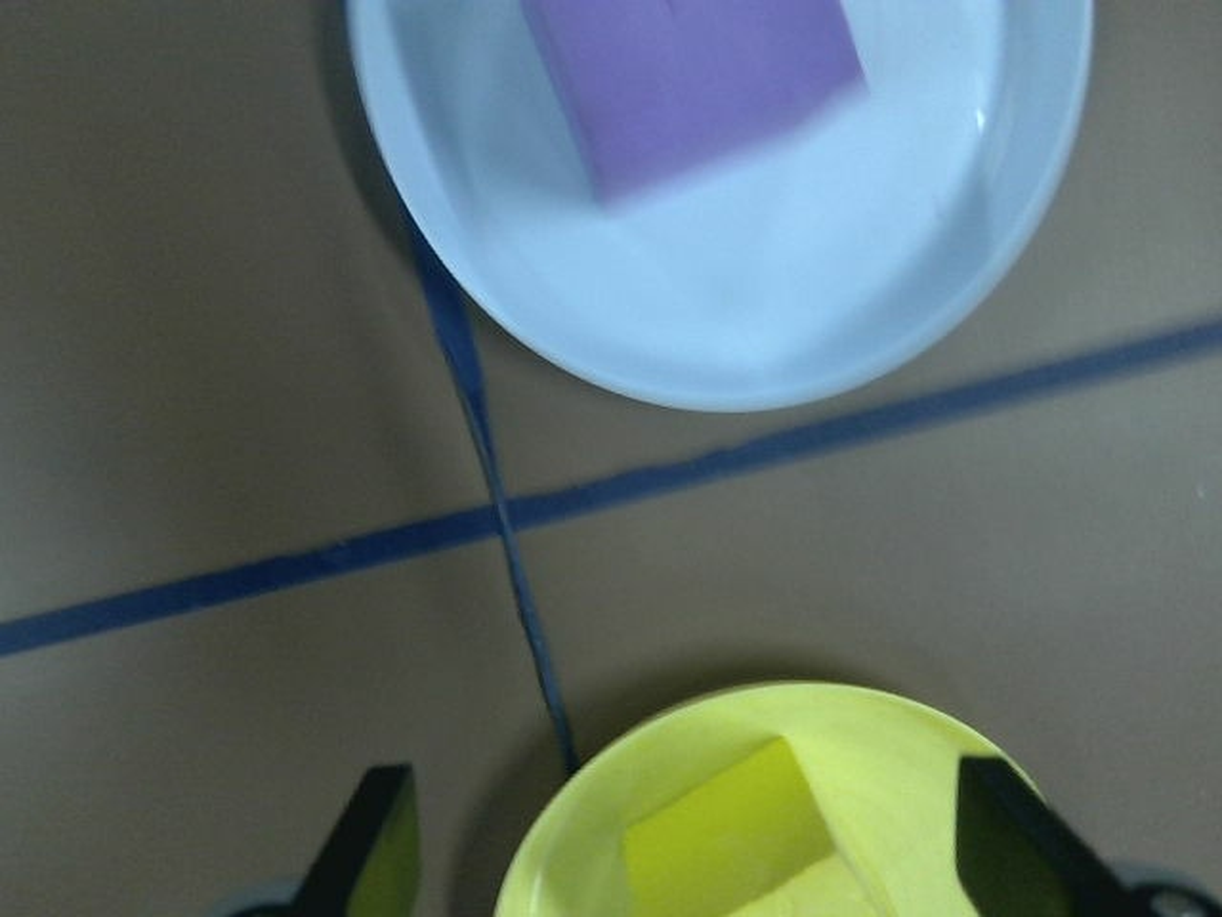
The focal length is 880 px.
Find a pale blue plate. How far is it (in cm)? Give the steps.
Position in the image: (764, 325)
Edge pixels: (409, 205), (1047, 205)
Size in pixels = 1047 - 409 = 638 px
True size: about 17.8 cm
Depth = focal length * true size / size in pixels = 880 * 17.8 / 638 = 24.6 cm
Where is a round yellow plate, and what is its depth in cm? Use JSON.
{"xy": [802, 767], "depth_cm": 28.4}
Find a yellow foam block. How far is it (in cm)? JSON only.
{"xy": [736, 841], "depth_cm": 26.6}
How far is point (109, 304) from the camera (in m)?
0.254
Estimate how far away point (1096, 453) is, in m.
0.271
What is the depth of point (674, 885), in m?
0.263
